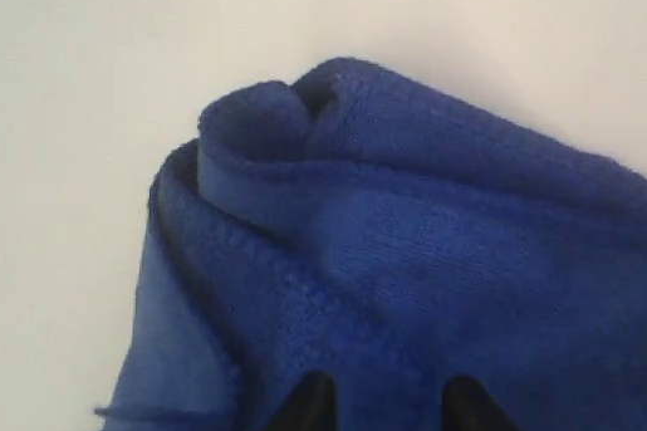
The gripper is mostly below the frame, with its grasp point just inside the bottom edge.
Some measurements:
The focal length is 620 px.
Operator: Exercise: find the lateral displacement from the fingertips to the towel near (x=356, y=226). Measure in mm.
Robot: 7 to the left
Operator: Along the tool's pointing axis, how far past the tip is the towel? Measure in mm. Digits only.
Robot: 47
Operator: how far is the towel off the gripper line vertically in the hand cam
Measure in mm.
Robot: 25 up
